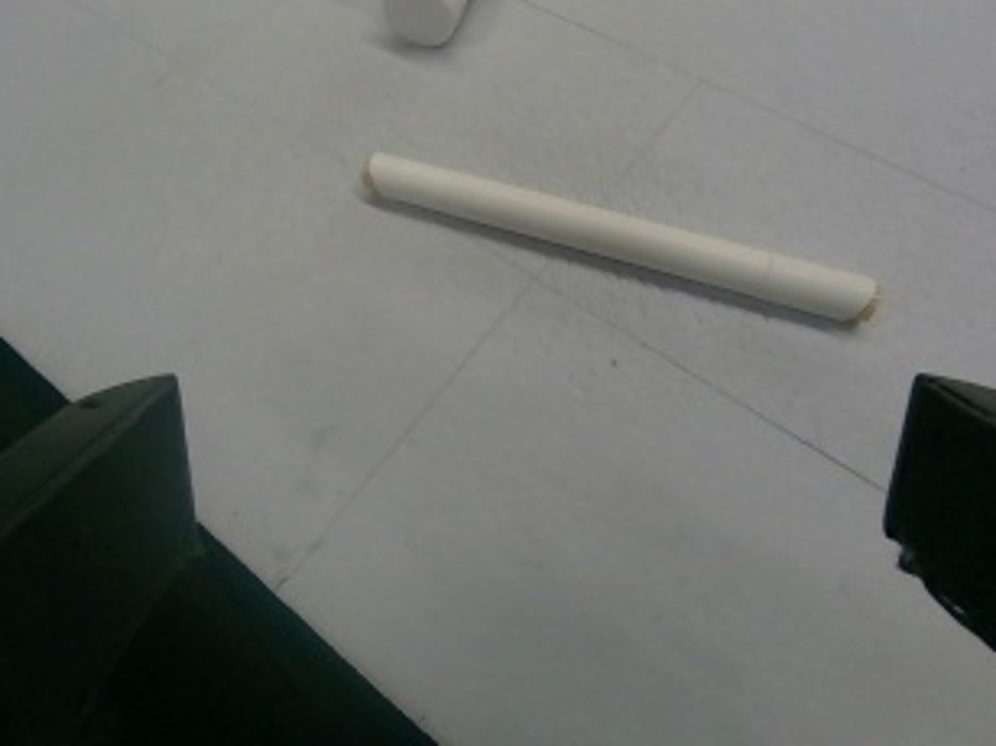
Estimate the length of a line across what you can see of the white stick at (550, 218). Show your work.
Actual size ~ 14.7 cm
Edge pixels: (365, 169), (873, 304)
Size in pixels = sqrt((873 - 365)**2 + (304 - 169)**2) = 526 px
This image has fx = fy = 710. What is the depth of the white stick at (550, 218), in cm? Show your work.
Distance = focal length * actual size / size in pixels = 710 * 14.7 / 526 = 19.8 cm
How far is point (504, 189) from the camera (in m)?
0.207
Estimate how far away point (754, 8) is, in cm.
24.2
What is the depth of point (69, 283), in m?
0.222
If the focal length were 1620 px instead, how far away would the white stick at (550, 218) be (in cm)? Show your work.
Distance = focal length * actual size / size in pixels = 1620 * 14.7 / 526 = 45.3 cm
